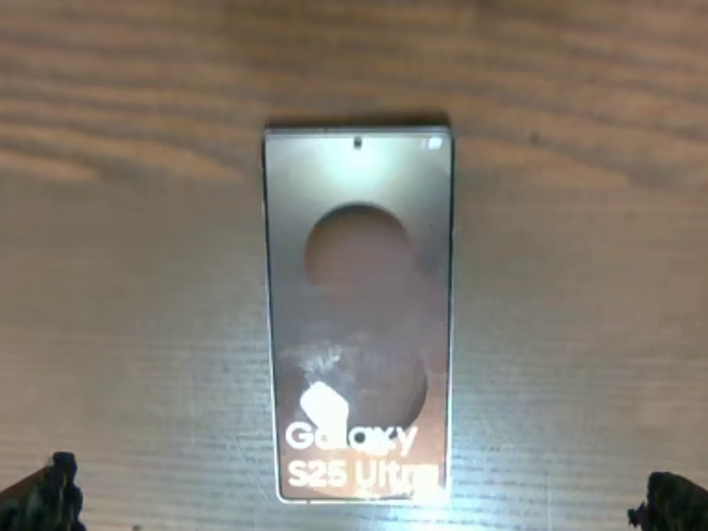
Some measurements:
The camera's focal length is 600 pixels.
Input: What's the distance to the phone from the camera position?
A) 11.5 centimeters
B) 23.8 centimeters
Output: B
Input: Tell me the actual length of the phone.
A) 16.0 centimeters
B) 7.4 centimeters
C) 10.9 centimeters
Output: A
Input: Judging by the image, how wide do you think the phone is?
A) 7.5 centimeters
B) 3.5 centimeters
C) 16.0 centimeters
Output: A
